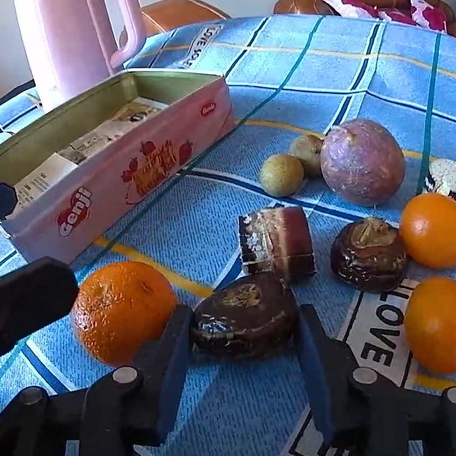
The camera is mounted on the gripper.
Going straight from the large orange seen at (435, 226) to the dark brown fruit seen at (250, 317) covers 0.095 m.
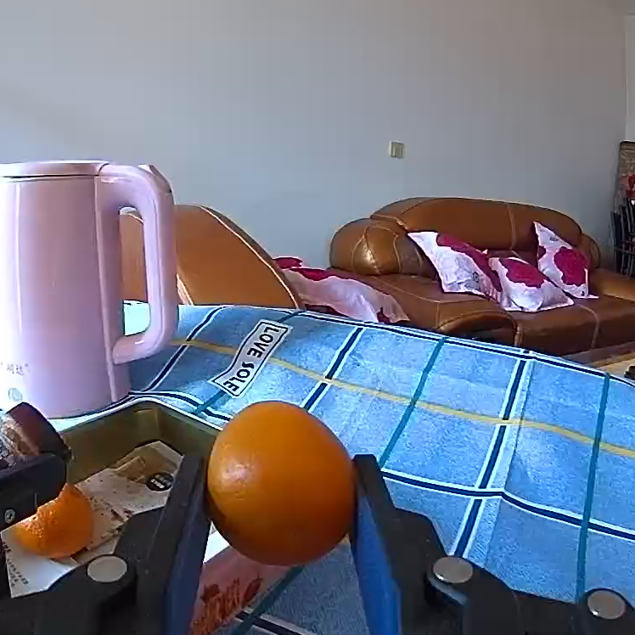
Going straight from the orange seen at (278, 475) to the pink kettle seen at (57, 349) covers 0.356 m.
